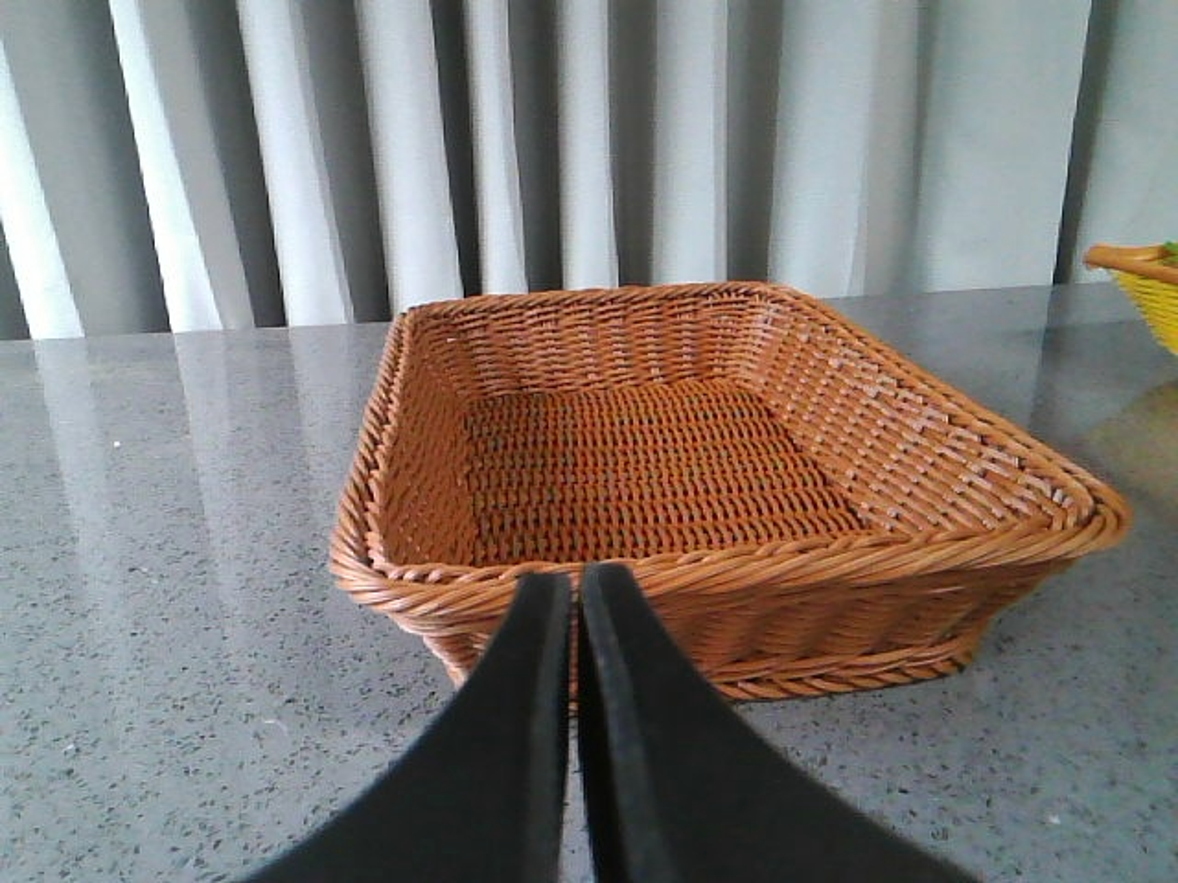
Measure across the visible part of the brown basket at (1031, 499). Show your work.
Physical size: about 24.7 cm
Opposite edges: (354, 468), (1128, 512)
Size in pixels = sqrt((1128 - 354)^2 + (512 - 468)^2) = 775 px
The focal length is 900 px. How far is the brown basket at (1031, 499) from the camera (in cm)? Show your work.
Distance from the camera = focal length * physical size / size in pixels = 900 * 24.7 / 775 = 28.7 cm
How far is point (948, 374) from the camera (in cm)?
60.0
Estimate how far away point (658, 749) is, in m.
0.072
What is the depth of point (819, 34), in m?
0.697
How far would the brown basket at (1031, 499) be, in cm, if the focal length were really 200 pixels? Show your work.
Distance from the camera = focal length * physical size / size in pixels = 200 * 24.7 / 775 = 6.4 cm
